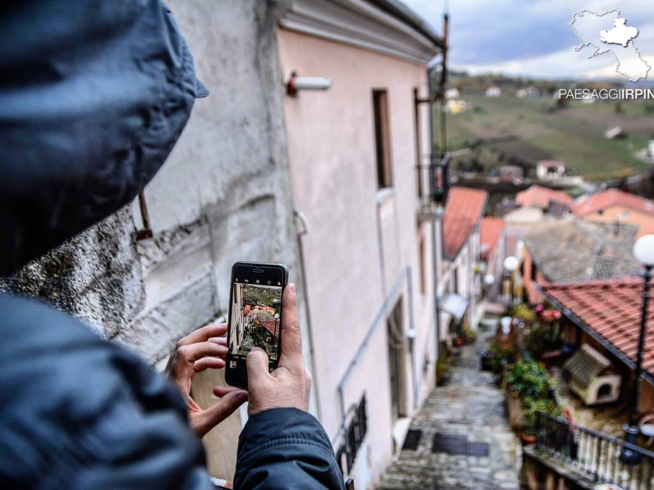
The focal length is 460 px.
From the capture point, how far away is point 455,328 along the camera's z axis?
16.4 metres

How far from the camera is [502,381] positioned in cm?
1116

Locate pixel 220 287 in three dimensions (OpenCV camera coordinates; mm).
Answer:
(-562, 226, 2445)

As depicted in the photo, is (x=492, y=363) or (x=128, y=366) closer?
(x=128, y=366)

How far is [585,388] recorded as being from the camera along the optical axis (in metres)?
9.55

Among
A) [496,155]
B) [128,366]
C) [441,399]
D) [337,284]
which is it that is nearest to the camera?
[128,366]

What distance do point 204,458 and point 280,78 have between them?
3108 mm

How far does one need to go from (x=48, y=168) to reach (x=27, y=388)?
267mm

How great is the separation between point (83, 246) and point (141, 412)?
3.86 ft

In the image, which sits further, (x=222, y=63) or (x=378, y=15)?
(x=378, y=15)

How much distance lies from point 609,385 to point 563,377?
174 centimetres

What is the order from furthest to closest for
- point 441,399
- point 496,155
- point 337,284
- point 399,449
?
1. point 496,155
2. point 441,399
3. point 399,449
4. point 337,284

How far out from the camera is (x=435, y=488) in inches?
265

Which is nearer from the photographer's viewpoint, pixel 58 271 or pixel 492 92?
pixel 58 271

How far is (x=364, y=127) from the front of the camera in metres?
5.73

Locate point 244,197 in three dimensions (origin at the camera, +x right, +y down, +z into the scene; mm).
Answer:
(-499, -287, 2775)

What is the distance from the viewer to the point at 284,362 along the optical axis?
1.08 metres

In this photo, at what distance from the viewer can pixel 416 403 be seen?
9692 mm

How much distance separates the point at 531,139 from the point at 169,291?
74.2 meters

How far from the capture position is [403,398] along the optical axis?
9024mm

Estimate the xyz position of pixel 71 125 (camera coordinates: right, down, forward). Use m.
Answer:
(-0.32, -0.15, 0.57)

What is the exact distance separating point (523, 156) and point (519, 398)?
60.6m

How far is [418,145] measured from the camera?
9996mm
